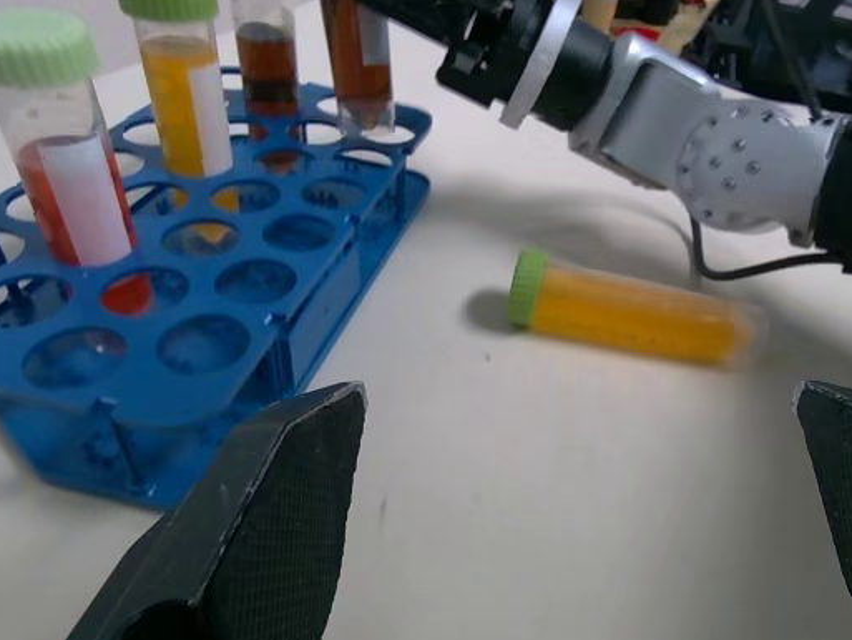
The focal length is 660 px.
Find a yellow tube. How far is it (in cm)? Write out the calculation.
Position in the image: (597, 308)
Edges: (513, 285), (752, 347)
Size in pixels = sqrt((752 - 513)^2 + (347 - 285)^2) = 247 px
True size ≈ 11.3 cm
Distance = focal length * true size / size in pixels = 660 * 11.3 / 247 = 30.2 cm
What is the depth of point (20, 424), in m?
0.220
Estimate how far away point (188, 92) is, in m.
0.258
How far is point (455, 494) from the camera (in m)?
0.225
